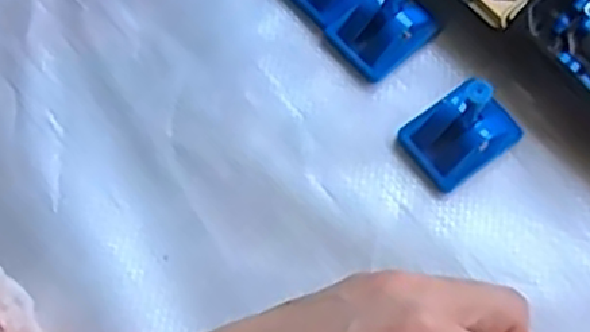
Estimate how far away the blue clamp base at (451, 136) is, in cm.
36.9
